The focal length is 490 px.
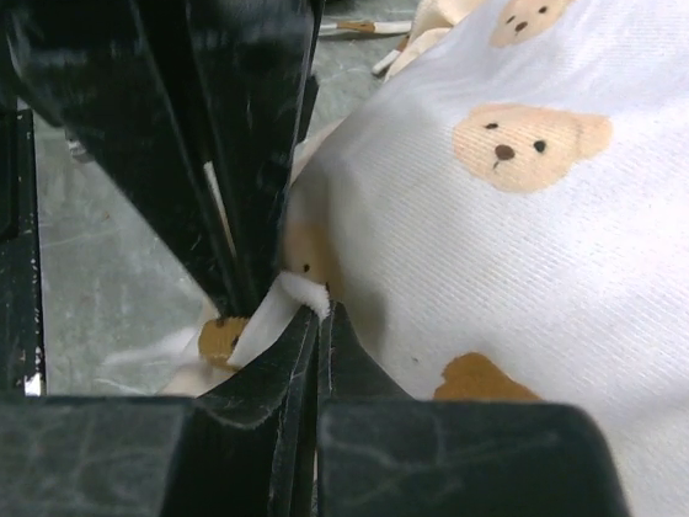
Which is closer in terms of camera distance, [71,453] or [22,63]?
[71,453]

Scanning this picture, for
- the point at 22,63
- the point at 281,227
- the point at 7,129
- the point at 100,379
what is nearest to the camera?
the point at 22,63

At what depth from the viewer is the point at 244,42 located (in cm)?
8.5

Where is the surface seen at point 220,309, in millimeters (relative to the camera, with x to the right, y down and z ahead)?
(-36, 15, 141)

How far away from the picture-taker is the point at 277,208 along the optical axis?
124mm

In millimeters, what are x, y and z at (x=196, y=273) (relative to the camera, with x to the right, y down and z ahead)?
(-40, 4, 130)

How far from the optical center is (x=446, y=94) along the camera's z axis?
0.16 metres

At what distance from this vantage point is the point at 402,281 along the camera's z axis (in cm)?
12.5

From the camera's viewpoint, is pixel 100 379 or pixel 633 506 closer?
pixel 633 506

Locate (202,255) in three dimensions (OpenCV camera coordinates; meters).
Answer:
(-0.037, -0.001, 0.127)

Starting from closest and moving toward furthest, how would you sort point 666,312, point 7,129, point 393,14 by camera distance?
point 666,312 → point 7,129 → point 393,14

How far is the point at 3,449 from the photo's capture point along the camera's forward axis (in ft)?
0.10

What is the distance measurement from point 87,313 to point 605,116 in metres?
0.31

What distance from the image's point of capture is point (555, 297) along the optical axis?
0.11 m

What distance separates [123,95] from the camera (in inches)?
3.45

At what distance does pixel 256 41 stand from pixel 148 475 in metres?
0.08

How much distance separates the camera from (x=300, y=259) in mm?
150

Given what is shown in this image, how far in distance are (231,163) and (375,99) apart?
0.08m

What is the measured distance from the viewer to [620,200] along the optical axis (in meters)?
0.12

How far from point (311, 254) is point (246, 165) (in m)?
0.04

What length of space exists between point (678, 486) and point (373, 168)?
0.11 metres

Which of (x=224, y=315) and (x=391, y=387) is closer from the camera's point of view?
(x=391, y=387)

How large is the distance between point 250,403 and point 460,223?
74mm
